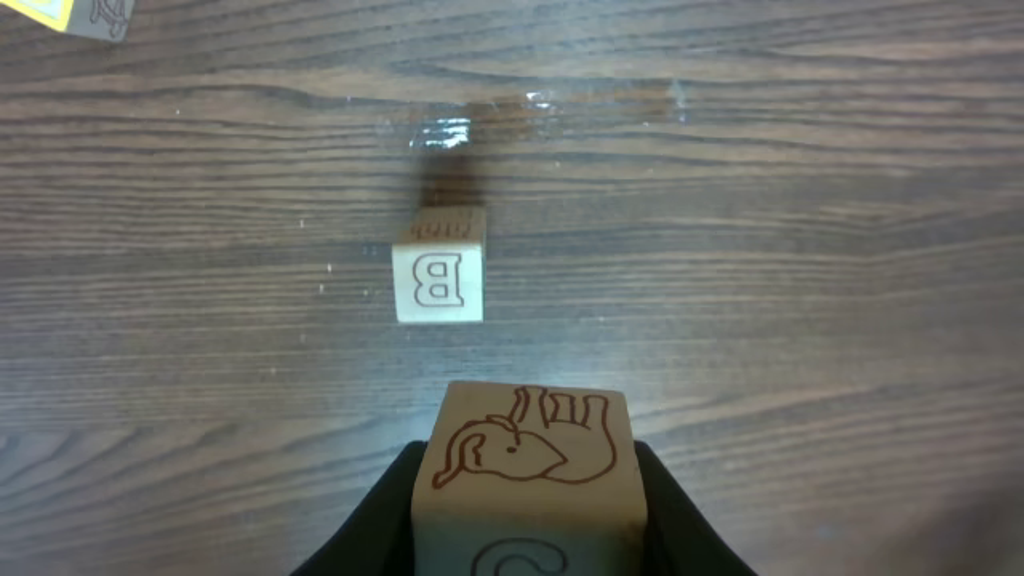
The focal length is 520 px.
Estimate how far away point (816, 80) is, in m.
0.218
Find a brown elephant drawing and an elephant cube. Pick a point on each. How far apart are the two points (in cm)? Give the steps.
Brown elephant drawing: pixel (541, 442), depth ≈ 7.9 cm
Elephant cube: pixel (528, 493), depth ≈ 7.1 cm
Offset in the image plane ≈ 0.5 cm
Depth offset = 7.9 − 7.1 = 0.8 cm
Total distance = √(offset in the image plane² + depth offset²) = √(0.5² + 0.8²) = 0.9 cm
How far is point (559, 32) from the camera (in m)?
0.209
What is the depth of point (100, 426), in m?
0.261
